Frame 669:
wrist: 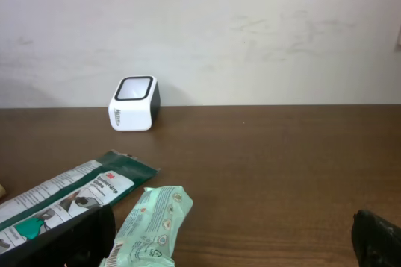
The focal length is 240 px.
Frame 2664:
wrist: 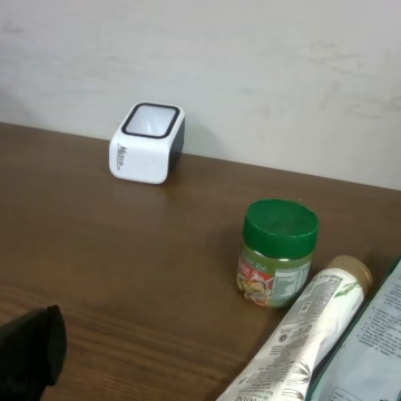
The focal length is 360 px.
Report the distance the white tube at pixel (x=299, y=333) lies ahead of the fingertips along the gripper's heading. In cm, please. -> 13 cm
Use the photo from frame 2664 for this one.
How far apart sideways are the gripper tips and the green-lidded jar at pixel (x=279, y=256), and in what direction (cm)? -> 4 cm right
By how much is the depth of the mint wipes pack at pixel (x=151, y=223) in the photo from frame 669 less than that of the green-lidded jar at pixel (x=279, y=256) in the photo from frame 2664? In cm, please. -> 4 cm
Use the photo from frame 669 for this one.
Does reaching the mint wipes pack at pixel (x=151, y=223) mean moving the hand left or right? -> left
